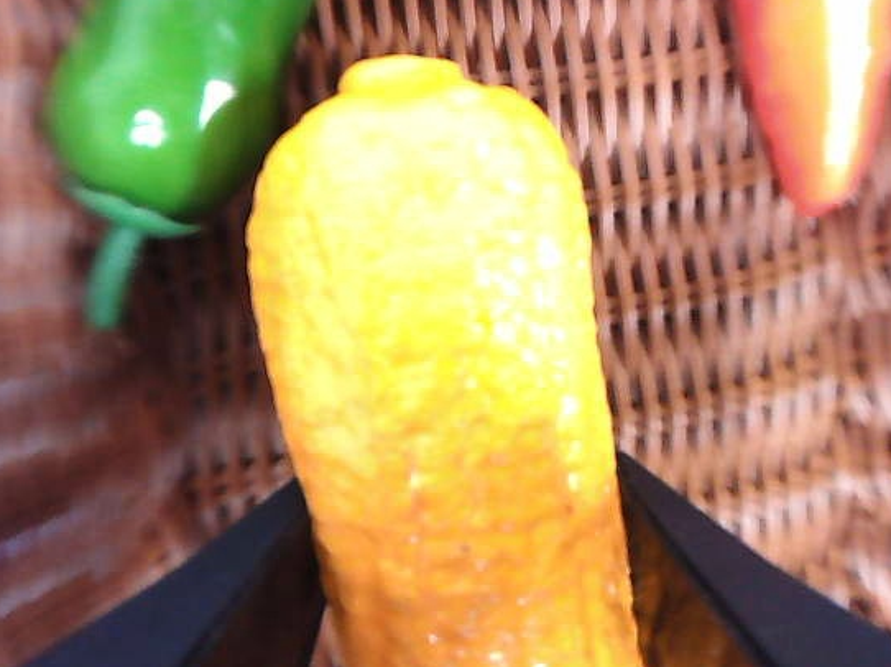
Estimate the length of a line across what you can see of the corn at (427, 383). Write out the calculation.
Physical size: about 4.1 cm
Edge pixels: (277, 403), (600, 362)
Apparent size = sqrt((600 - 277)^2 + (403 - 362)^2) = 326 px
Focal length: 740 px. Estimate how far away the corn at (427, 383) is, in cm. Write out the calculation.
Depth = focal length * physical size / apparent size = 740 * 4.1 / 326 = 9.3 cm
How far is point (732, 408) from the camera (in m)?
0.149
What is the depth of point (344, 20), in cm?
13.9
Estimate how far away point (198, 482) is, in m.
0.142
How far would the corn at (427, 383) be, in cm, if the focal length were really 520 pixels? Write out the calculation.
Depth = focal length * physical size / apparent size = 520 * 4.1 / 326 = 6.5 cm
